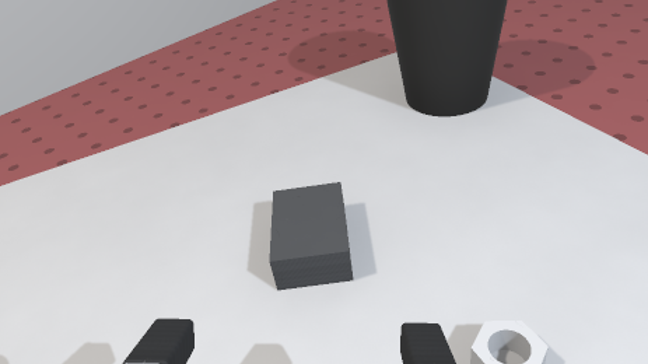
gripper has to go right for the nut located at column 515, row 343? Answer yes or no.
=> yes
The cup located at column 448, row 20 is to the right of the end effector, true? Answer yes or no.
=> yes
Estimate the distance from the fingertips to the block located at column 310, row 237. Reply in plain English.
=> 11.7 cm from the fingertips.
